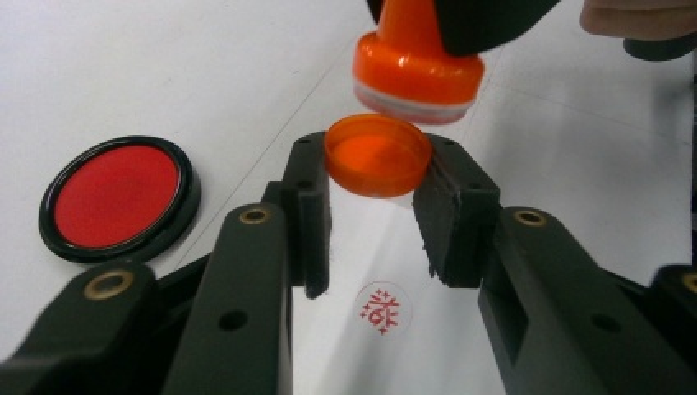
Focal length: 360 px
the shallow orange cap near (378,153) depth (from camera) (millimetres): 84
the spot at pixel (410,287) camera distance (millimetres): 151
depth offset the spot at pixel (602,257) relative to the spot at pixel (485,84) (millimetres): -59
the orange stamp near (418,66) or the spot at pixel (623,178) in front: orange stamp near (418,66)
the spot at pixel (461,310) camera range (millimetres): 146
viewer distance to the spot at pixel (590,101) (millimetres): 206
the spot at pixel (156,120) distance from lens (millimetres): 205
